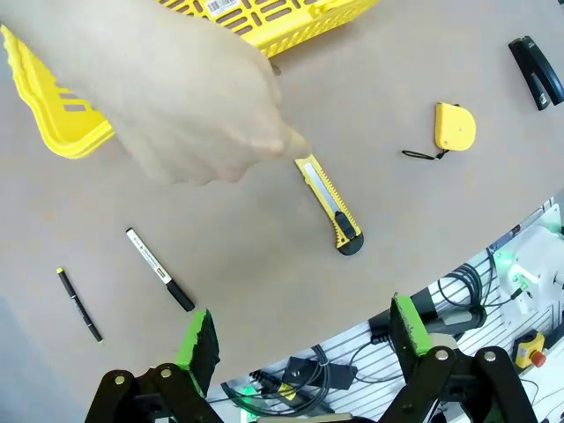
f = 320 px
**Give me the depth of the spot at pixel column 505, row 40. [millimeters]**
around 349 millimeters

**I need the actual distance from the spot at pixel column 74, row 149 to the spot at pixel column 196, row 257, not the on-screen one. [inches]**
around 9.5 inches

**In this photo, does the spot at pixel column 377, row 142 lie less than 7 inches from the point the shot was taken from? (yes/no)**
no

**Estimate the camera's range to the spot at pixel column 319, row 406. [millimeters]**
around 607 millimeters

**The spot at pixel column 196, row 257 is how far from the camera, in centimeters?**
around 40.2 centimeters

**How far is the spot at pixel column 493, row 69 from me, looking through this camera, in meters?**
around 0.359 meters

